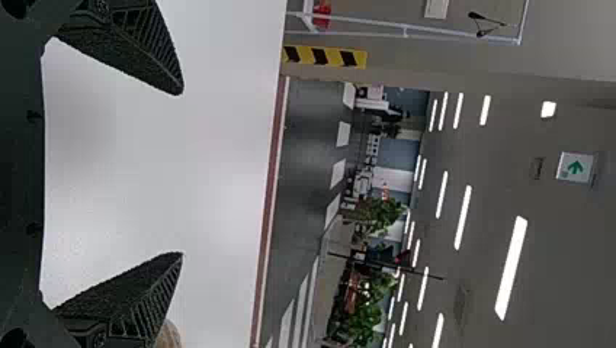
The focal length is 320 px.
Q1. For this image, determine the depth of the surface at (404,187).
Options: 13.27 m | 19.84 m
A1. 13.27 m

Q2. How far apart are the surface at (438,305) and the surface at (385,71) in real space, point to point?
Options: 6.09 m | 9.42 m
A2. 6.09 m

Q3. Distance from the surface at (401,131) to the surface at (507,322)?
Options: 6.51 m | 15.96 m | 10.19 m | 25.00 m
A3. 10.19 m

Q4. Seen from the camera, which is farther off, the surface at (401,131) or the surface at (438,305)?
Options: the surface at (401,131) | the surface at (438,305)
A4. the surface at (401,131)

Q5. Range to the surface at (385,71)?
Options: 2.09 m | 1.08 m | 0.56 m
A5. 2.09 m

